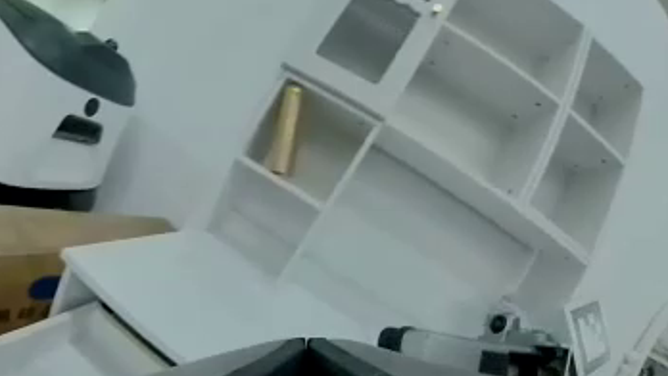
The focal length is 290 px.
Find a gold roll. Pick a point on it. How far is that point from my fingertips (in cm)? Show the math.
Where the fingertips would meet: at (323, 333), depth ~ 11.0 cm
Gold roll: at (288, 129), depth ~ 72.7 cm
Forward = object depth - fingertip depth = 72.7 - 11.0 = 61.7 cm
Right of the fingertips ~ -4.5 cm
Down from the fingertips ~ -23.4 cm
Straight-line distance = sqrt(forward**2 + right**2 + down**2) = sqrt(61.7**2 + (-4.5)**2 + (-23.4)**2) = 66.1 cm
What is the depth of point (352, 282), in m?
0.929
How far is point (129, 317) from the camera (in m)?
0.358
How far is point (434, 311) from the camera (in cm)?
89.2
